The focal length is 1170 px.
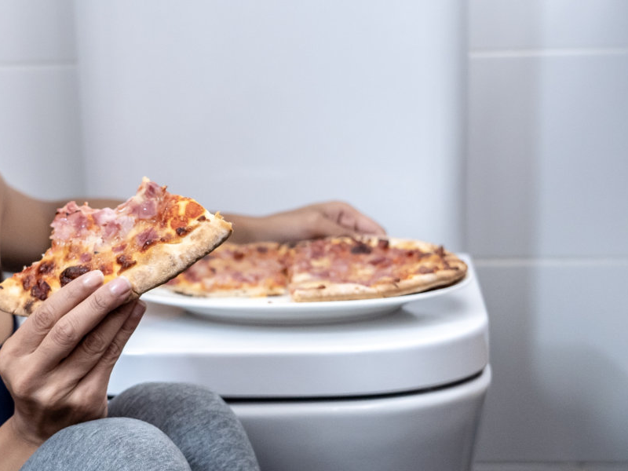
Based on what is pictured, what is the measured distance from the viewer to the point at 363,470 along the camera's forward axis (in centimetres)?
111

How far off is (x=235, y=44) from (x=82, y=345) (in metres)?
0.76

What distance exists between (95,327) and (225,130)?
2.45 ft

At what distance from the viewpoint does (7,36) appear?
167 centimetres

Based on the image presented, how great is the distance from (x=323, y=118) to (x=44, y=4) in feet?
1.54

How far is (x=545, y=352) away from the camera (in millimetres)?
1775

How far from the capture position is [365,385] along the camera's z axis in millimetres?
1086

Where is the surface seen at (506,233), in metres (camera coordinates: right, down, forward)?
(0.27, 0.00, 1.73)

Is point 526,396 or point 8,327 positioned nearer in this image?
point 8,327

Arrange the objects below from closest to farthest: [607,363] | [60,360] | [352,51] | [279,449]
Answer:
[60,360], [279,449], [352,51], [607,363]

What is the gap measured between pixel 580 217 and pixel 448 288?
57 centimetres

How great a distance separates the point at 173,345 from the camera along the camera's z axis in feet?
3.69

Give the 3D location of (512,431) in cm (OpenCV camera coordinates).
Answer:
(29, 29, 181)

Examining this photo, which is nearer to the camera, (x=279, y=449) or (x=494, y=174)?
(x=279, y=449)

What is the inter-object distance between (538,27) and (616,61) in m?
0.12

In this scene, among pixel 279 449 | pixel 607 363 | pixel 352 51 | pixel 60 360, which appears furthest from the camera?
pixel 607 363

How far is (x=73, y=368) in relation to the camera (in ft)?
2.70

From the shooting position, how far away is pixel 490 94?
1.68 m

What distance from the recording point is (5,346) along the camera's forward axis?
812 mm

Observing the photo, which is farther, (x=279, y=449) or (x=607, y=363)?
(x=607, y=363)

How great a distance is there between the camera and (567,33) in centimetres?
166

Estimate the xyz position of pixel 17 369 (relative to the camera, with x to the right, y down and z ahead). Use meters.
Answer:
(-0.21, 0.09, 0.80)

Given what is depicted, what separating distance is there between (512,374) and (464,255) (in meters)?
0.32
